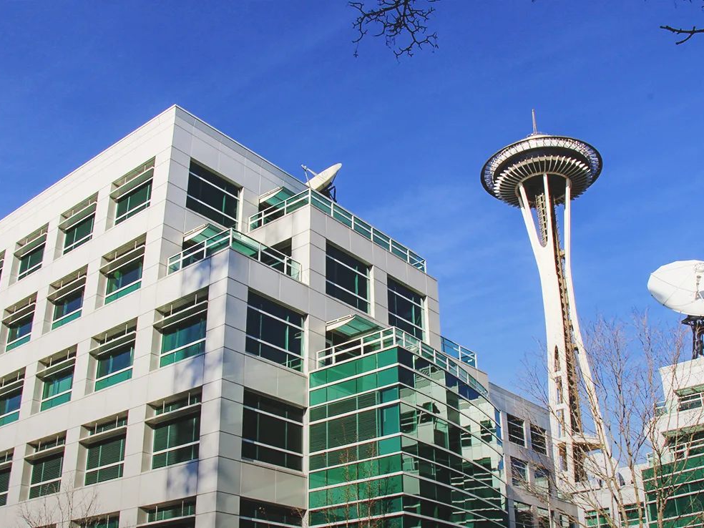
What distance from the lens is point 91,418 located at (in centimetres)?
2869

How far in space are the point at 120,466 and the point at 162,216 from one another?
30.6 feet

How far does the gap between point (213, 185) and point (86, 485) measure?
12.8 m

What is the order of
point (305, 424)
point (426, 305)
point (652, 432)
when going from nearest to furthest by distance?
point (652, 432) < point (305, 424) < point (426, 305)

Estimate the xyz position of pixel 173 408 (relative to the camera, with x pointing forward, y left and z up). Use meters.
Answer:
(26.28, 5.86, -4.75)

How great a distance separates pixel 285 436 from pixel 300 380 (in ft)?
7.16

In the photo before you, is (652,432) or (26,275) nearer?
(652,432)

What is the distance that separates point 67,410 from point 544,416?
27.5 meters

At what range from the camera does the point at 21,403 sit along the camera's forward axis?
3295cm

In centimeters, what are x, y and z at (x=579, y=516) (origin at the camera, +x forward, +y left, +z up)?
(4219, -1176, -1303)

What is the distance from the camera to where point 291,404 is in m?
27.4

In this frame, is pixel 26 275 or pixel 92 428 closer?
pixel 92 428

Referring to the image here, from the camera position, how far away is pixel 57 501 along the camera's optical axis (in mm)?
27900

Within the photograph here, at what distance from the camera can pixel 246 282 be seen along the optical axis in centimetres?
2732

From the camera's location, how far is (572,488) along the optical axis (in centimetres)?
2597

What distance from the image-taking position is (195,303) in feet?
90.8

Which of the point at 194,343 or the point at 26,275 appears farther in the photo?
the point at 26,275

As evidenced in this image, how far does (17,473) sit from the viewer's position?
30.6 metres

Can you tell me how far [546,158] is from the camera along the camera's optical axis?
72.8 metres

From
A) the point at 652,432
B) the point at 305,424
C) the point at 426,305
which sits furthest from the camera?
the point at 426,305

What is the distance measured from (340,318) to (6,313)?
55.2ft

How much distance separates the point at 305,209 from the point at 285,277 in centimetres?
381

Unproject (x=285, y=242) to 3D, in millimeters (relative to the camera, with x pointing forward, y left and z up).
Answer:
(32298, 2657, 846)
